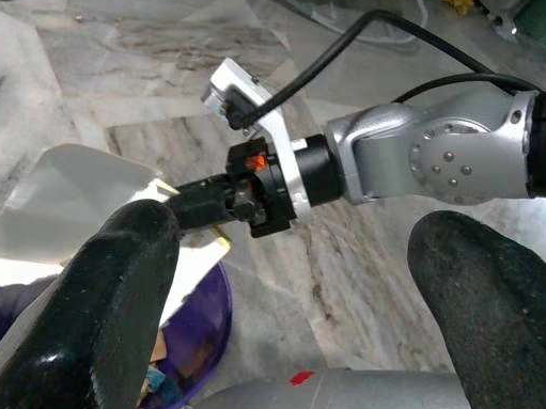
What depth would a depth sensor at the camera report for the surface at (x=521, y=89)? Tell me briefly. 238 millimeters from the camera.
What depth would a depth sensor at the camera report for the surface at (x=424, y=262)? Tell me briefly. 98 millimeters from the camera.
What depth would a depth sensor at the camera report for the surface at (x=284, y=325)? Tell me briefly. 899 millimeters from the camera.
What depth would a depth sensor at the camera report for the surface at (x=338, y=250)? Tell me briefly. 1035 millimeters from the camera.
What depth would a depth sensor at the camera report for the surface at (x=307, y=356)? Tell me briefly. 888 millimeters from the camera.
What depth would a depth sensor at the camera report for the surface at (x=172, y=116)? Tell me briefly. 1053 millimeters from the camera.
